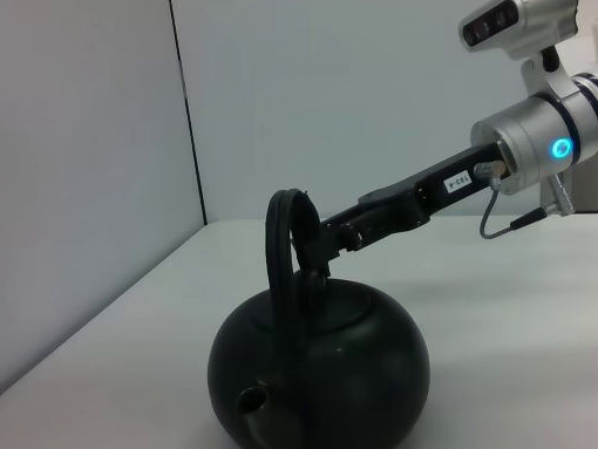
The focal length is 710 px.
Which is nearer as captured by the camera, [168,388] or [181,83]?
[168,388]

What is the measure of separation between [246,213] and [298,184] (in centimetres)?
7.9

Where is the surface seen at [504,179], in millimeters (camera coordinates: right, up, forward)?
(137, 30, 488)

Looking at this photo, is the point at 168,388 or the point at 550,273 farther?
the point at 550,273

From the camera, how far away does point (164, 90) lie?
830 millimetres

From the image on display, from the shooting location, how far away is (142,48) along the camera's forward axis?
784 mm

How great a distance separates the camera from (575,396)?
1.516 ft

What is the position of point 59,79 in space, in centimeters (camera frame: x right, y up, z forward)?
(-21.8, 13.2, 64.5)

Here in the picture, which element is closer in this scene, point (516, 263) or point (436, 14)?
point (516, 263)

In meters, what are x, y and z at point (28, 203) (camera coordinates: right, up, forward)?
(-0.229, 0.018, 0.600)

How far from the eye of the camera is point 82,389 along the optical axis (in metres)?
0.543

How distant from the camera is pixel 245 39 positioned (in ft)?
2.758

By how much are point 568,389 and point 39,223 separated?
1.426 feet

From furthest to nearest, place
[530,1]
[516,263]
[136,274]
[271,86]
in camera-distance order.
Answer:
[271,86] > [136,274] > [516,263] > [530,1]

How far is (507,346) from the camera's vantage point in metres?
0.531

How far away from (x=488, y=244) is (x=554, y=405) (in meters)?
0.288

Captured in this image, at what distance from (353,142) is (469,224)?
16.5cm

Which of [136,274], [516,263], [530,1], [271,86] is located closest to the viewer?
[530,1]

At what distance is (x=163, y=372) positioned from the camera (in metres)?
0.552

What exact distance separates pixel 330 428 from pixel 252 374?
0.050 m

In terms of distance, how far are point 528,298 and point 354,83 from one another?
0.337 meters

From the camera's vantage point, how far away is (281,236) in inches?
14.98

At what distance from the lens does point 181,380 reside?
537 mm
